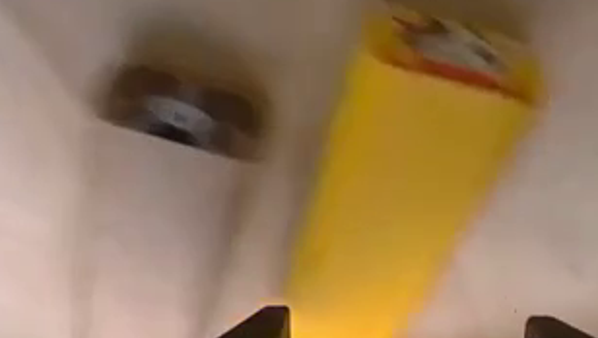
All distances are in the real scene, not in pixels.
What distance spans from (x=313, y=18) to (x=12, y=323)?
0.359 ft

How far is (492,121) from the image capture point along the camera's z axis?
0.268 feet

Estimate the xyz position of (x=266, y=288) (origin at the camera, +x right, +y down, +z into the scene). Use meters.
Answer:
(-0.006, 0.025, 0.131)

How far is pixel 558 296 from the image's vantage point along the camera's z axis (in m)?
0.122

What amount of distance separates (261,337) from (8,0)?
5.8cm

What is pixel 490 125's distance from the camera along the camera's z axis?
0.082 metres

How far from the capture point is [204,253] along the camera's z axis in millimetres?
126

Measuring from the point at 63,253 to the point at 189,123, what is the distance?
52mm

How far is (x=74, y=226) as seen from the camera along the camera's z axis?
125mm

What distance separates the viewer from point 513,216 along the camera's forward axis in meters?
0.109

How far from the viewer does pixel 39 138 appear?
4.37 inches

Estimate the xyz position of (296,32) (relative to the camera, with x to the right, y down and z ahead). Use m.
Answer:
(0.000, -0.019, 0.091)

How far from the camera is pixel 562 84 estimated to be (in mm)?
90

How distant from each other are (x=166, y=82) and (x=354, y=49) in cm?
2.9

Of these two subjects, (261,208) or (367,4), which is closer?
(367,4)

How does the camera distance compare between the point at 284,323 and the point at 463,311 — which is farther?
the point at 463,311

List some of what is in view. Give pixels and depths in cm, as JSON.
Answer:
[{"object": "yellow block", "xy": [397, 189], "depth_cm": 9.2}]
